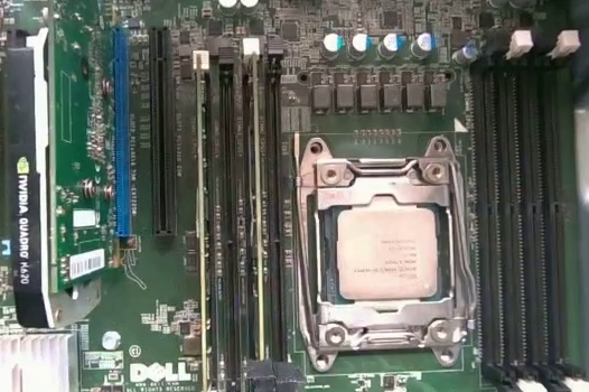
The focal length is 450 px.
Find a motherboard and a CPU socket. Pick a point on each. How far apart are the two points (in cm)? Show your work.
Motherboard: at (297, 155), depth ~ 19.5 cm
CPU socket: at (386, 282), depth ~ 19.3 cm
Offset in the image plane ~ 6.8 cm
Depth offset = 19.5 - 19.3 = 0.2 cm
Distance = sqrt(offset in the image plane**2 + depth offset**2) = sqrt(6.8**2 + 0.2**2) = 6.8 cm
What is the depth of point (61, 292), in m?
0.138
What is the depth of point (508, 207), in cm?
19.8
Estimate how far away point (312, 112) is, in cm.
20.1
